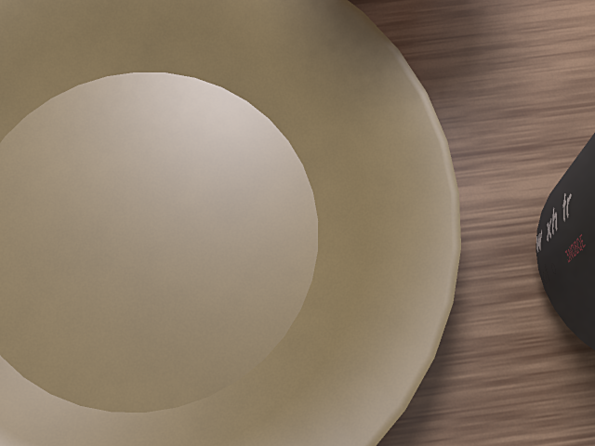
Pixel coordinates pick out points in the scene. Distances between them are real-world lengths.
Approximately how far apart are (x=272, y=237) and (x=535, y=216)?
0.09 metres

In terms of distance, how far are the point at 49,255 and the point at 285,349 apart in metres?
0.09

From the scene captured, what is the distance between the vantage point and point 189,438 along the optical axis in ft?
1.03

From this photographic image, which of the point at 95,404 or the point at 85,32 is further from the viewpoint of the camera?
the point at 85,32

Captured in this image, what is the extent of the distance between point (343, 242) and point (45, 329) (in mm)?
103

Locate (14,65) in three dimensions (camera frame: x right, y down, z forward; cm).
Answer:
(-10.0, -5.6, 35.2)

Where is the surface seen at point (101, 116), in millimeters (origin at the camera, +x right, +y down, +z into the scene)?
(-69, -38, 353)

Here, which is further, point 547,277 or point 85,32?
point 85,32

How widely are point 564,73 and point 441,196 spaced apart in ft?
0.26

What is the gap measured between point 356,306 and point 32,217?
0.12 meters

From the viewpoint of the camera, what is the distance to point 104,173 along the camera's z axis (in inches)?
13.63

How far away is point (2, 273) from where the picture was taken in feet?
1.10

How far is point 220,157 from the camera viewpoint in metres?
0.35

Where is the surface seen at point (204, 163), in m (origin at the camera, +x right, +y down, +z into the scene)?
(-0.032, -0.021, 0.347)

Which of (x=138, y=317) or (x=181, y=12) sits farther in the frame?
(x=181, y=12)

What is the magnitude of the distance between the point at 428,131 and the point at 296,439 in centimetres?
11.0

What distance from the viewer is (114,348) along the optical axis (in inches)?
12.88

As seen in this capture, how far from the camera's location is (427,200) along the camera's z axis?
0.33m

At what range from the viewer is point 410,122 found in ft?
1.10

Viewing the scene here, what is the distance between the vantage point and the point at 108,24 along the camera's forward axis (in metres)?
0.36

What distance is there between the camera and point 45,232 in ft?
1.11
